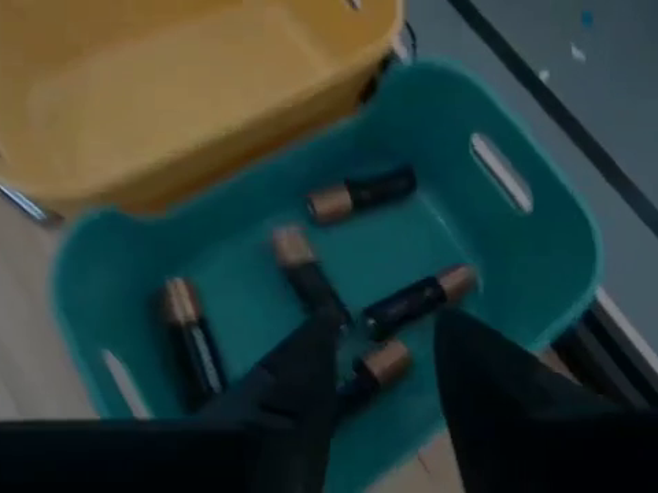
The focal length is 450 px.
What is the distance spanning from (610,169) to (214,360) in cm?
145.5

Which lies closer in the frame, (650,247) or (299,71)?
(299,71)

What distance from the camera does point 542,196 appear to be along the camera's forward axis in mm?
153

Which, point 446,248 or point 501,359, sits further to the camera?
point 446,248

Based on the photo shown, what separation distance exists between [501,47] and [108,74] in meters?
1.49

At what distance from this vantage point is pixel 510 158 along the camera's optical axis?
15.7cm

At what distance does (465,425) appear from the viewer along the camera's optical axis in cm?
8.1

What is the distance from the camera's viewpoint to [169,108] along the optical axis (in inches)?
7.93

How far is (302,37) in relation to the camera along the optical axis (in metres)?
0.22

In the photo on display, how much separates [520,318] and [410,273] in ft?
0.17

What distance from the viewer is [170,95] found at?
0.668 ft

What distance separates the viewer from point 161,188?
0.14m

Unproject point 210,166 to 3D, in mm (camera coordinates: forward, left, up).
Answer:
(148, 39, 27)

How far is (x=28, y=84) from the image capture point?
0.18m

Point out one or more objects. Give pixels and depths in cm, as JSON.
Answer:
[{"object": "teal tray", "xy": [536, 296], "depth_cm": 15.6}, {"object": "yellow tray", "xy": [188, 82], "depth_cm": 20.7}]

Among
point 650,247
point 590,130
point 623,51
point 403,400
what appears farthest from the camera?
point 623,51

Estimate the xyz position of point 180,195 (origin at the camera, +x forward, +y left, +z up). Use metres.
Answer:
(0.152, 0.050, 0.017)

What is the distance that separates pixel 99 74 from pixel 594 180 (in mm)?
1378
